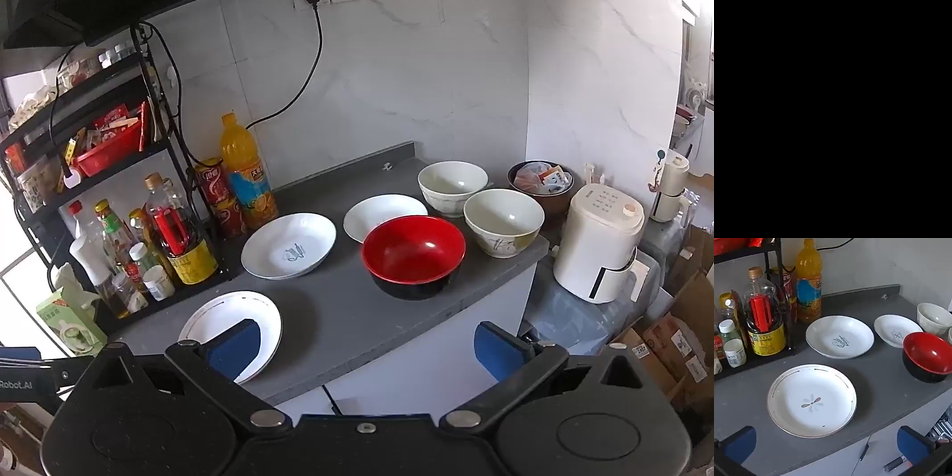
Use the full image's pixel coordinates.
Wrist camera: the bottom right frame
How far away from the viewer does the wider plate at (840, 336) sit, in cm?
66.1
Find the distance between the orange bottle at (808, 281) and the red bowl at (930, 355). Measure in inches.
16.5
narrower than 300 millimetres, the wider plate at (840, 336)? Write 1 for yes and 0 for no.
1
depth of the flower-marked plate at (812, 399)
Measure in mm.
500
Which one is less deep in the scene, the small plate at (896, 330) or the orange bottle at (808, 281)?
orange bottle
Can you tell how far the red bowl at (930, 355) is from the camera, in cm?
58.6
